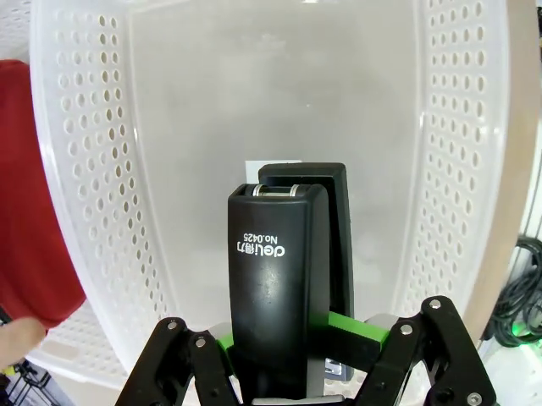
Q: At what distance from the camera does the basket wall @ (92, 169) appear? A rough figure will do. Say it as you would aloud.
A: Fifteen centimetres
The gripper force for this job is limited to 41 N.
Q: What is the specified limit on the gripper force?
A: 41 N.
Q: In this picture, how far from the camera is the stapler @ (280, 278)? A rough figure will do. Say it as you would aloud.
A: Nine centimetres
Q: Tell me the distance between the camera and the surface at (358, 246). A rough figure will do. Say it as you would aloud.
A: Twenty-one centimetres
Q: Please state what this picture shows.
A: The picture shows a black stapler held by a gripper above a white perforated plastic basket.
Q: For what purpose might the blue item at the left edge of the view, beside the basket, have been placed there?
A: The item at the left edge is red, not blue, and its purpose is not evident.
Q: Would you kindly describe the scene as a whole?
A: A gripper with black linkages and green parts holds a black object over a white plastic basket with perforated sides. A red item lies to the left of the basket, where a fingertip is also visible. Dark coiled cables can be seen at the right edge of the view.
